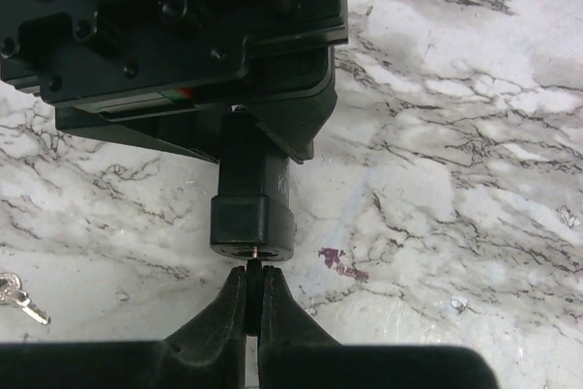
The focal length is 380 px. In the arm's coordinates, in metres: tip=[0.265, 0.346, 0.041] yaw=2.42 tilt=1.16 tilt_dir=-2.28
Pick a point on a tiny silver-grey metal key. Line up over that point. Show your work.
Tiny silver-grey metal key: at (8, 293)
Spot straight below the gripper: (261, 278)
Offset right in the image ≈ -0.121 m
Offset up in the image ≈ -0.001 m
Image right, in the arm's axes = (cos(yaw), sin(yaw)) = (cos(2.42), sin(2.42)) = (-0.751, 0.661)
Image up, in the arm's axes = (-sin(yaw), cos(yaw)) = (-0.661, -0.751)
Move = offset right × image right + offset up × image up = -0.121 × (-0.751, 0.661) + (-0.001) × (-0.661, -0.751) = (0.092, -0.079) m
New position = tip + move = (0.265, 0.346) + (0.092, -0.079) = (0.357, 0.267) m
Length of the move = √(0.092² + (-0.079)²) = 0.121 m
Lined up before the move (within 0.02 m)? 0.121 ≥ 0.02, so no
